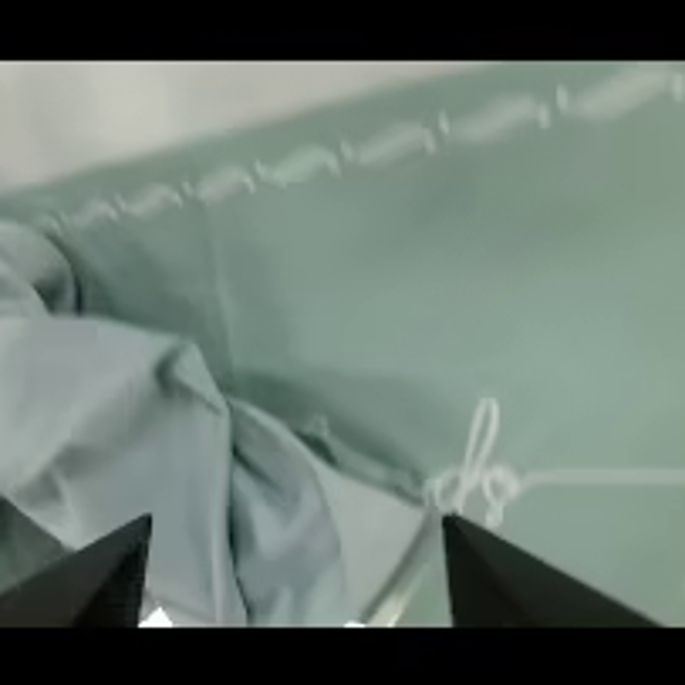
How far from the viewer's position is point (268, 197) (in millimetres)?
290

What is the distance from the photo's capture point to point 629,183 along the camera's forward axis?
23.3cm

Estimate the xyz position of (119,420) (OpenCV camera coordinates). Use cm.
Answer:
(-8.8, 3.0, 29.8)

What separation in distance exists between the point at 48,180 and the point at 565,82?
0.221 m

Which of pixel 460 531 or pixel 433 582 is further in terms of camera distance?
pixel 433 582

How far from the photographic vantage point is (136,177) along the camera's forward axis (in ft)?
1.039

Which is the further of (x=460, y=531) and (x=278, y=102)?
(x=278, y=102)

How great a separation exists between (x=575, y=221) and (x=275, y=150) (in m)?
0.109

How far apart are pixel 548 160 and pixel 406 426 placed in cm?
10.2

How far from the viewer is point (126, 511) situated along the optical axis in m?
0.300

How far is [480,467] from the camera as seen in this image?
0.888 ft

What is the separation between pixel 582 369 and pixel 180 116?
0.578 ft

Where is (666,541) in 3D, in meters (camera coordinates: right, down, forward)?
(0.101, 0.063, 0.247)

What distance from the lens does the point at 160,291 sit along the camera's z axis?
32.4 centimetres

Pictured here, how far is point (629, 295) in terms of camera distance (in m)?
0.238

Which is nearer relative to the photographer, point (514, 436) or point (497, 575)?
point (497, 575)

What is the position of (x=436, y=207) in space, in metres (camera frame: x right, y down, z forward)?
(0.031, -0.044, 0.260)

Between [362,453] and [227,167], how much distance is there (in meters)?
0.120

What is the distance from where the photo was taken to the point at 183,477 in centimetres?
29.8

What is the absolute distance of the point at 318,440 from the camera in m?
0.302
